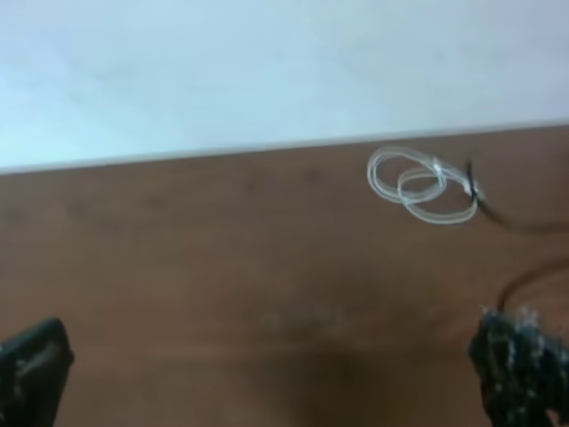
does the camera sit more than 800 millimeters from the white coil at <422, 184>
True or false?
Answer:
false
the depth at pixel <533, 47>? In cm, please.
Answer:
roughly 58.5 centimeters
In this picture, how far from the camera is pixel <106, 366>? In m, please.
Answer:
roughly 0.368 meters
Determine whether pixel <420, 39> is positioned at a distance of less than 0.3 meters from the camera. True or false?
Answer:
false
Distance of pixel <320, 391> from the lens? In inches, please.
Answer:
roughly 13.8 inches
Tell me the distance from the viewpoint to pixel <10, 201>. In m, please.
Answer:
roughly 0.557 meters
